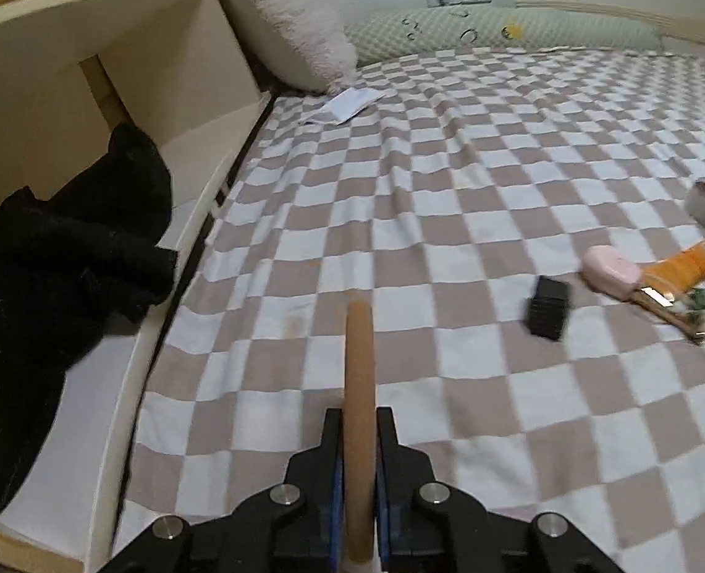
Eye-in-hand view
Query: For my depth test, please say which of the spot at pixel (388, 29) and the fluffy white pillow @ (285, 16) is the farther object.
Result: the spot at pixel (388, 29)
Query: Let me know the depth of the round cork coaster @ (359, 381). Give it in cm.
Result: ~9.9 centimeters
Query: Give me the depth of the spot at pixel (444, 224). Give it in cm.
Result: ~29.5 centimeters
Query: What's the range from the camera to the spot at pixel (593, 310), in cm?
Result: ~21.5 centimeters
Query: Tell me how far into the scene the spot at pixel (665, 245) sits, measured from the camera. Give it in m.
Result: ~0.240 meters
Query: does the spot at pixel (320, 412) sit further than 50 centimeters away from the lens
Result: no
